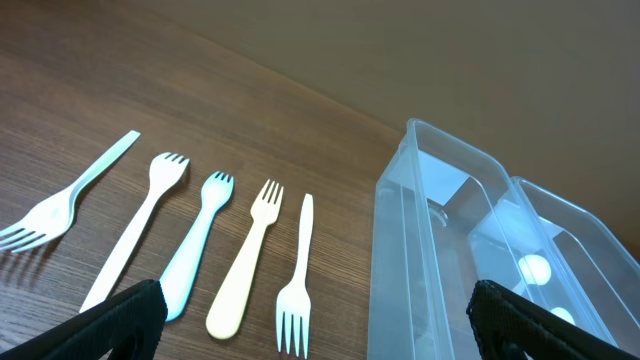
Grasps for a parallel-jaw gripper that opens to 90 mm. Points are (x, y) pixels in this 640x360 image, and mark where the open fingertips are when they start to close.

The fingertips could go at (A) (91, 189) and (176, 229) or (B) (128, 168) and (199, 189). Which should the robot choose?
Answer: B

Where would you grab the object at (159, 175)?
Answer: [[133, 176], [190, 191]]

